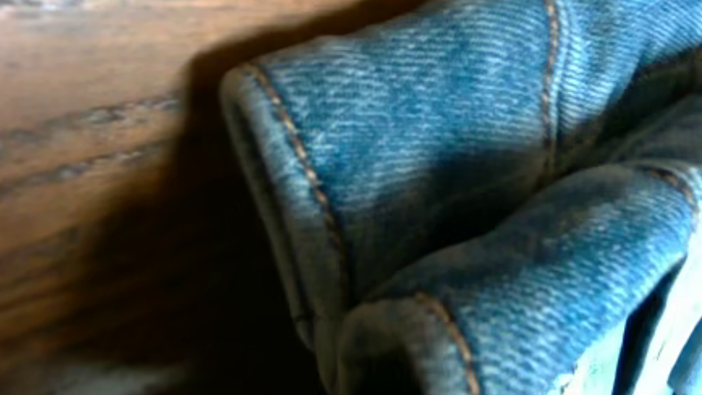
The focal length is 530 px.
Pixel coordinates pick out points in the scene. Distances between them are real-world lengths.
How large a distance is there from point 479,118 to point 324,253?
3.4 cm

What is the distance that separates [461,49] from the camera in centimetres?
7.9

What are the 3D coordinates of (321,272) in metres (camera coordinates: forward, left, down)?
(0.079, 0.004, 0.011)

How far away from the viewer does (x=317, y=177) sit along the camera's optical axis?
72 millimetres

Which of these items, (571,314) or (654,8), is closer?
(571,314)

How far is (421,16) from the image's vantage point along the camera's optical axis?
7.5 centimetres

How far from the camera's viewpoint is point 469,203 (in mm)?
93

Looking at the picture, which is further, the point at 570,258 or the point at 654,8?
the point at 654,8

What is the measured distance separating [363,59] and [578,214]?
0.147 feet

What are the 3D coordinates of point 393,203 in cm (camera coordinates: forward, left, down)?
(8.2, -0.7, 0.1)

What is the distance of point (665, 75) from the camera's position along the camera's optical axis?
4.42 inches

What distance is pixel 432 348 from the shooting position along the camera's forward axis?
2.71 inches

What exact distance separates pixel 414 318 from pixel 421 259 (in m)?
0.013

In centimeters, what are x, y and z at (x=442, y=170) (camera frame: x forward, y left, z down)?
(8.6, -1.5, -0.4)

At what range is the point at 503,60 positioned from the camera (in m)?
0.084

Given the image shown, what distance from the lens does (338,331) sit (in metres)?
0.083

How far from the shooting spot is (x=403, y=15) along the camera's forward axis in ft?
0.249

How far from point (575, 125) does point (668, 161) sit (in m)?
0.020

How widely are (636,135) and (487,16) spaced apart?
0.052 metres

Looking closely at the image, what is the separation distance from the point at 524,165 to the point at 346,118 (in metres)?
0.041
